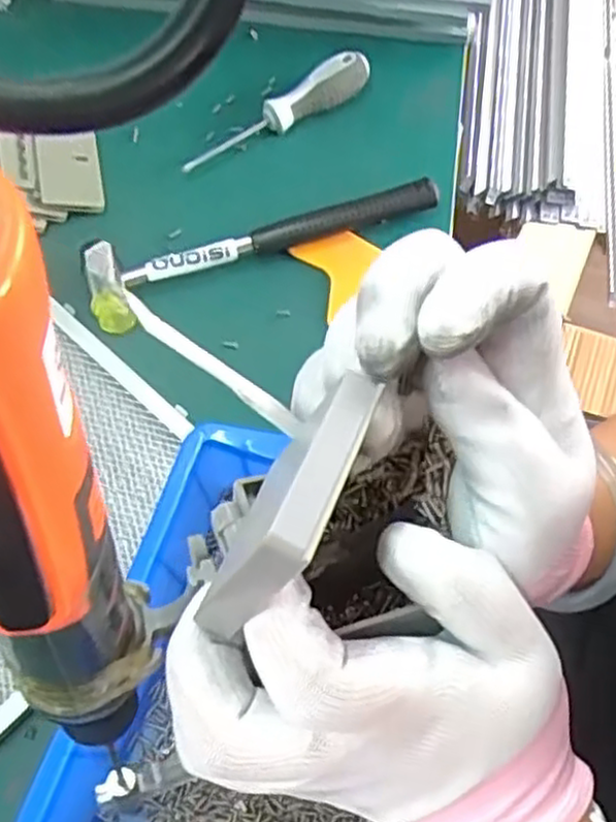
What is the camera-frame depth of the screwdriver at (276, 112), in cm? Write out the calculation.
Edge pixels: (184, 173), (364, 54)
Physical size across the line of sight ≈ 15.6 cm
Size in the image = √((364 − 184)² + (173 − 54)²) = 216 px
Focal length ≈ 760 px
Depth = focal length × physical size / size in the image = 760 × 15.6 / 216 = 54.9 cm
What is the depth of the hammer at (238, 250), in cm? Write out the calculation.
Edge pixels: (83, 268), (439, 199)
Physical size across the line of sight ≈ 24.6 cm
Size in the image = √((439 − 83)² + (268 − 199)²) = 363 px
Depth = focal length × physical size / size in the image = 760 × 24.6 / 363 = 51.5 cm
